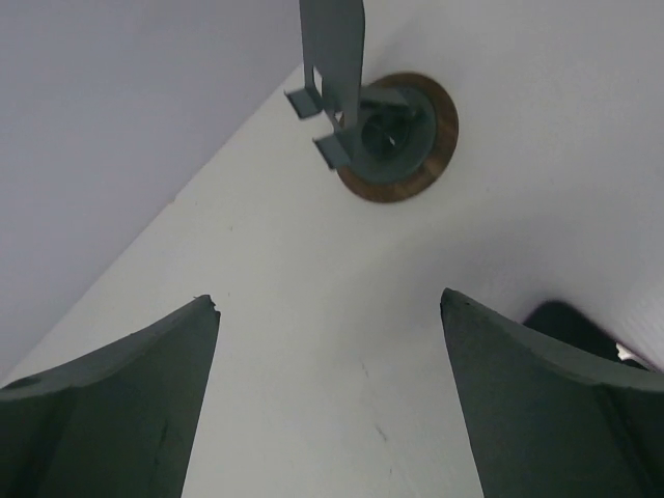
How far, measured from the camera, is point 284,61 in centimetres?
34.2

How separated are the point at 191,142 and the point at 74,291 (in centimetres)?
26.3

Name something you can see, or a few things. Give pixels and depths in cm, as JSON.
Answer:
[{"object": "grey plate", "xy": [399, 136], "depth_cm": 27.9}]

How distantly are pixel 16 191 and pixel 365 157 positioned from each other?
0.988 feet

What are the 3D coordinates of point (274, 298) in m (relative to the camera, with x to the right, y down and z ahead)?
(-0.048, 0.036, 0.333)

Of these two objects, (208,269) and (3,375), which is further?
(3,375)

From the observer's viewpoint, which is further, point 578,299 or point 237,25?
point 237,25

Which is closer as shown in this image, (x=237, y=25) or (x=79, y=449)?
(x=79, y=449)

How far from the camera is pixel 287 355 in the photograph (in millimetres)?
319

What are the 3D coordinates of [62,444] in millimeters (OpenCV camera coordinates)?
(-44, 31, 64)

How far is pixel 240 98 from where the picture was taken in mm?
355

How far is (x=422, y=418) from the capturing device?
0.256m

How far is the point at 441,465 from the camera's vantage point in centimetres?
24.6

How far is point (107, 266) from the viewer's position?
472 mm

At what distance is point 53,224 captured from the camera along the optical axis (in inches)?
15.37

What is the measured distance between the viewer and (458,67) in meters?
0.270

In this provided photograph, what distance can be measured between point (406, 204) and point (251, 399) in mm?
202

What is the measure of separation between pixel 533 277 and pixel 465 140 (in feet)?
0.318
